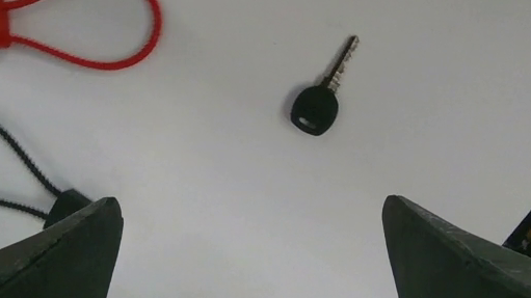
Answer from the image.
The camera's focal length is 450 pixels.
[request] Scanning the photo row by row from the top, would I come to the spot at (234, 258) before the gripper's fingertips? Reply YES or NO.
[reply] NO
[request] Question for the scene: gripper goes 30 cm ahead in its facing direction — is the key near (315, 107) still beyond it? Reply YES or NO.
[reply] NO
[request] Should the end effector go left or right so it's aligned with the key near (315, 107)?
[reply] right
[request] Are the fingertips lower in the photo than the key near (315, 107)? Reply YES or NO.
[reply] YES
